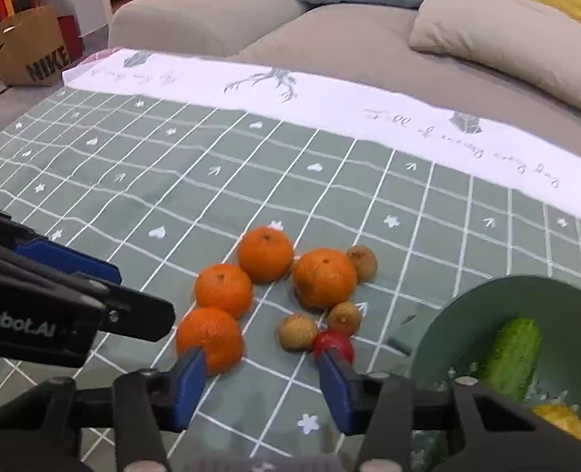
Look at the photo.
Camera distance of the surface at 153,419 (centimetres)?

7.1 cm

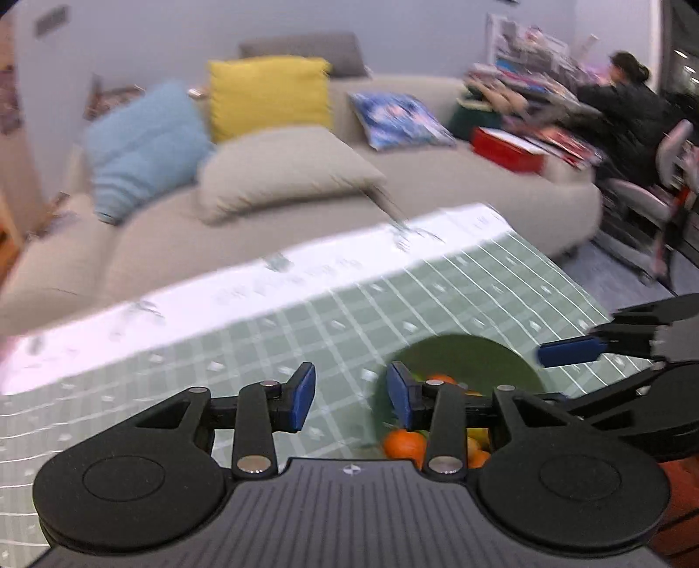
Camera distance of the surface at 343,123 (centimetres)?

116.4 cm

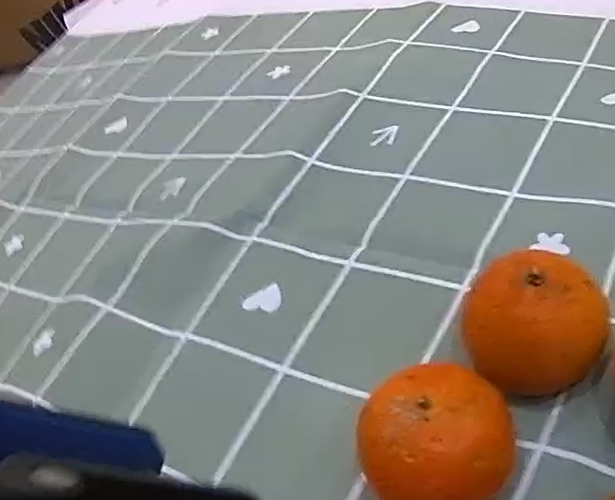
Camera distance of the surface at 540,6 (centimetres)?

37.0 cm

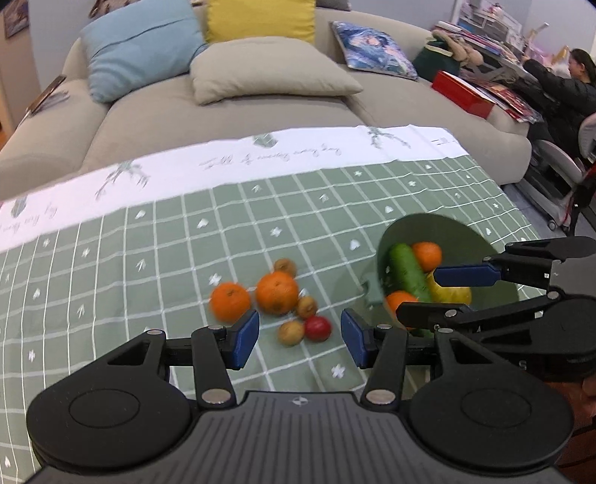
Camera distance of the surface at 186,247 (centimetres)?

35.4 cm

